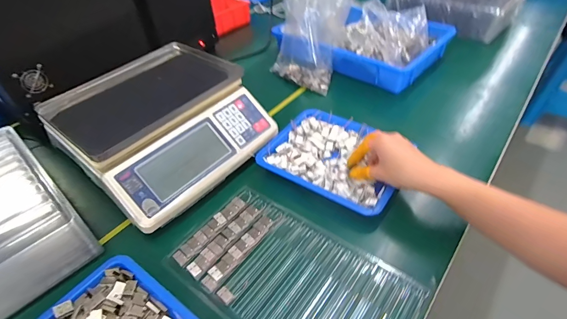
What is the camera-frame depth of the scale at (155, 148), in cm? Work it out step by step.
Opposite edges: (86, 175), (241, 67)
True span across the line of sight ~ 32.4 cm
Apparent span = sqrt((241 - 86)**2 + (175 - 67)**2) = 189 px
Focal length ~ 330 px
Distance = focal length * true span / apparent span = 330 * 32.4 / 189 = 56.6 cm
